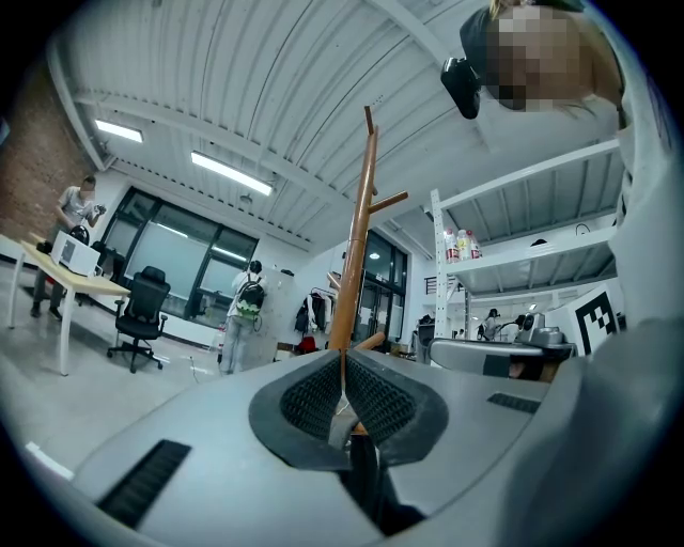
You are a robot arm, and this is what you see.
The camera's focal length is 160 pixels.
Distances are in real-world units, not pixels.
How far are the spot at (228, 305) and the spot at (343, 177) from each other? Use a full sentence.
In the real scene, the spot at (228, 305) and the spot at (343, 177) are separated by 3.39 m, point to point.
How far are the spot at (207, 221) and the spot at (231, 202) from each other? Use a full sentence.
In the real scene, the spot at (207, 221) and the spot at (231, 202) are separated by 0.84 m, point to point.
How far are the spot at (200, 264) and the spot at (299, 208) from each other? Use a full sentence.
In the real scene, the spot at (200, 264) and the spot at (299, 208) are separated by 2.51 m, point to point.
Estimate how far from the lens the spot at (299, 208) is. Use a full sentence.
The picture puts the spot at (299, 208) at a depth of 2.85 m.
